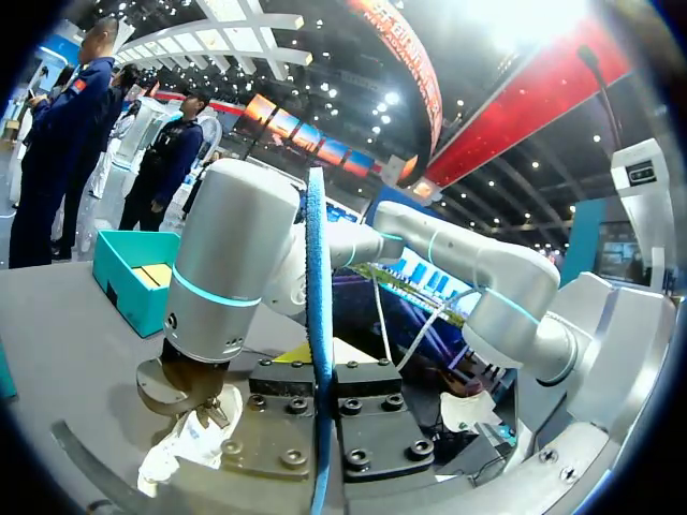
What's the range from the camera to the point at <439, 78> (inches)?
It's 108.5 inches away.
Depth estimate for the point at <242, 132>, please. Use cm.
Close to 529.5 centimetres.
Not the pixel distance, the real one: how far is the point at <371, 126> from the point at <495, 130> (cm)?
Close to 323.2 centimetres.
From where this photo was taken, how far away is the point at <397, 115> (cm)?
About 418.6 centimetres.
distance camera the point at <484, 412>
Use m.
It's 1.228 metres away.
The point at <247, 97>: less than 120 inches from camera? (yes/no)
No
